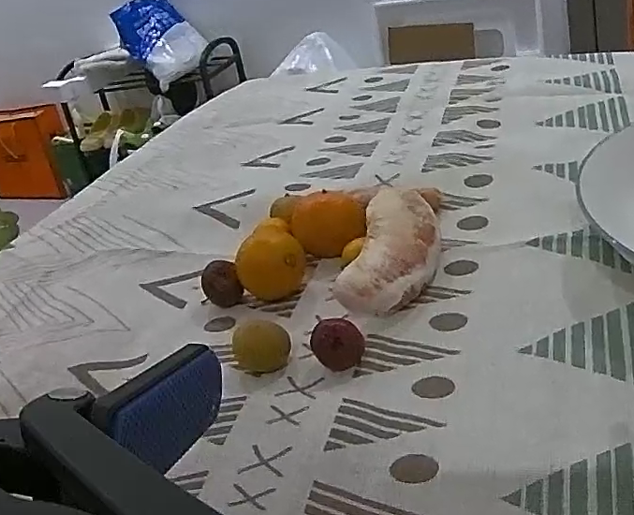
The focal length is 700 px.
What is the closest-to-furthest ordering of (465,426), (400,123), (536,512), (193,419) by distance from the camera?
(193,419)
(536,512)
(465,426)
(400,123)

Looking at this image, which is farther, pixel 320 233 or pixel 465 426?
pixel 320 233

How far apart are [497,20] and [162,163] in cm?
138.4

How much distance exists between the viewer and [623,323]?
0.29 m

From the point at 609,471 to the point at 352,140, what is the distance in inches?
14.25

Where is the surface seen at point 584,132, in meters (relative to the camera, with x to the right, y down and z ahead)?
(0.189, -0.088, 0.465)

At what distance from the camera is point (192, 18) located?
2.08m

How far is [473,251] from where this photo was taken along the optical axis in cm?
37.8

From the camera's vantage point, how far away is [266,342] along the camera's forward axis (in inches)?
12.95

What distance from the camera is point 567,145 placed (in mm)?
453

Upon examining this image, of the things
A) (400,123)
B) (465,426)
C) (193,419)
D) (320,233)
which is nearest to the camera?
(193,419)

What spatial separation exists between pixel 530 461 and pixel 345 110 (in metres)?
0.42

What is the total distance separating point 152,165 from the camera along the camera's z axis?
0.60 m

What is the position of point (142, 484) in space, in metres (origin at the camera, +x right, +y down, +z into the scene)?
(-0.020, 0.025, 0.074)

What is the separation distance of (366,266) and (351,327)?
4.0 centimetres

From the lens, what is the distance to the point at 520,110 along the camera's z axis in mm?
519

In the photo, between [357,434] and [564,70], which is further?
[564,70]

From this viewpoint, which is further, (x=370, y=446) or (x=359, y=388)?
(x=359, y=388)

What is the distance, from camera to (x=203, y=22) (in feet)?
6.81

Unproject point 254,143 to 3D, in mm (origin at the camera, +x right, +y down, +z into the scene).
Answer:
(-54, -96, 590)

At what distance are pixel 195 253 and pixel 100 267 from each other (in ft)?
0.22

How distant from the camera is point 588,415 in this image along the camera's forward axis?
0.26 m

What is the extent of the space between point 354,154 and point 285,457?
0.944 feet
